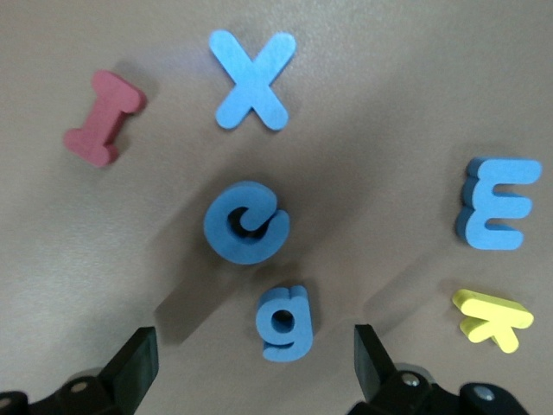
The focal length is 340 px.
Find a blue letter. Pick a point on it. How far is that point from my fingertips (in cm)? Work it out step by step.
Where the fingertips would meet: pixel (256, 330), depth ≈ 16.4 cm
Blue letter: pixel (287, 335), depth ≈ 14.6 cm
Ahead = object depth - fingertip depth = 14.6 - 16.4 = -1.8 cm
Right of the fingertips ≈ 1.5 cm
Down from the fingertips ≈ -0.5 cm
Distance = sqrt(ahead^2 + right^2 + down^2) = sqrt((-1.8)^2 + 1.5^2 + (-0.5)^2) = 2.4 cm
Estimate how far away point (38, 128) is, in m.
0.12
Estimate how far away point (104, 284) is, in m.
0.14
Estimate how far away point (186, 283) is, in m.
0.14
